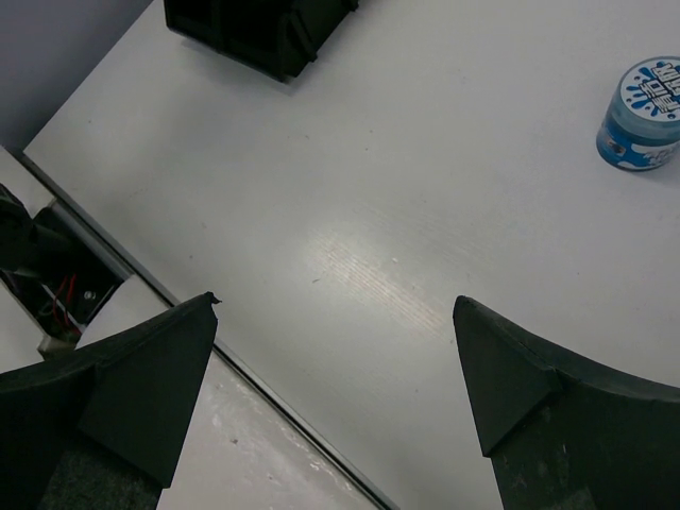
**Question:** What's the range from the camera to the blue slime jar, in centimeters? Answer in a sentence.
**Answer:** The blue slime jar has a depth from the camera of 32.3 centimetres.

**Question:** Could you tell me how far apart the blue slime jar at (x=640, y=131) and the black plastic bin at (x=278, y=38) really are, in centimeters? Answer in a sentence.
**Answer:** The black plastic bin at (x=278, y=38) lies at a distance from the blue slime jar at (x=640, y=131) of about 37.1 centimetres.

